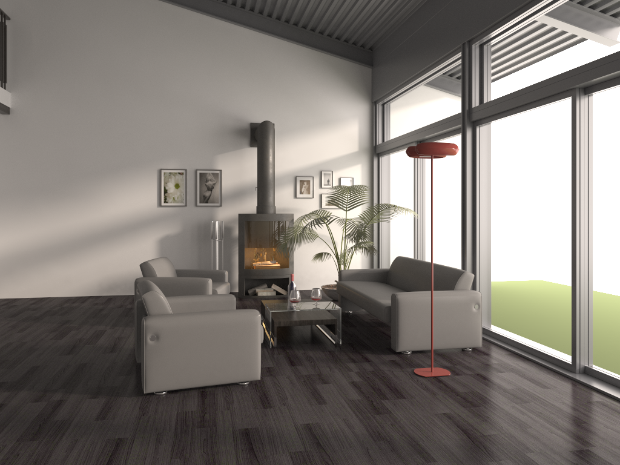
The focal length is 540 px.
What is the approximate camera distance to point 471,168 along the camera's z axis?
569 centimetres

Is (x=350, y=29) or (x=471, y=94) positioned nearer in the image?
(x=471, y=94)

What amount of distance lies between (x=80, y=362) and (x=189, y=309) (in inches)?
39.8

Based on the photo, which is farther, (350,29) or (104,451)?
(350,29)

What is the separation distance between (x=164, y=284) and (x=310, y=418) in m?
3.01

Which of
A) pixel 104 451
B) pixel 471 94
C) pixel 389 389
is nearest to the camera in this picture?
pixel 104 451

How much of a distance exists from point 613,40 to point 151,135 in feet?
20.6

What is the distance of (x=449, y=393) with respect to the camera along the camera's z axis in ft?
12.3

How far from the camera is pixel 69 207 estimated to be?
7998 mm

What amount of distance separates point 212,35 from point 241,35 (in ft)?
1.49

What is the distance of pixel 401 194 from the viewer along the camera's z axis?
354 inches

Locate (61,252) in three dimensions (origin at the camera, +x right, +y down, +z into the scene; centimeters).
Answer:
(-369, 60, 797)

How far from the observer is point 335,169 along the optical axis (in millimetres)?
8782

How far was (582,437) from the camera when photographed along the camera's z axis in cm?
301

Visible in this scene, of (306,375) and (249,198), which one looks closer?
(306,375)

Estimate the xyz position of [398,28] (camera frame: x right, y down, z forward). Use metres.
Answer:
(1.26, -2.62, 7.68)

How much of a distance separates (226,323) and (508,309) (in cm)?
450

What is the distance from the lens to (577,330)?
4.13 metres

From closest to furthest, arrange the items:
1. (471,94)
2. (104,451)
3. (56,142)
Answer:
(104,451), (471,94), (56,142)

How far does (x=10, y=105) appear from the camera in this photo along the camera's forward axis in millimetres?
7838

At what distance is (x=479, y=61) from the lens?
18.7ft

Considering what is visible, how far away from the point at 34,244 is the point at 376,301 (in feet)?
17.9

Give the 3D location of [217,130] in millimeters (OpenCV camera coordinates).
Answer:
(-1448, -1274, 8415)
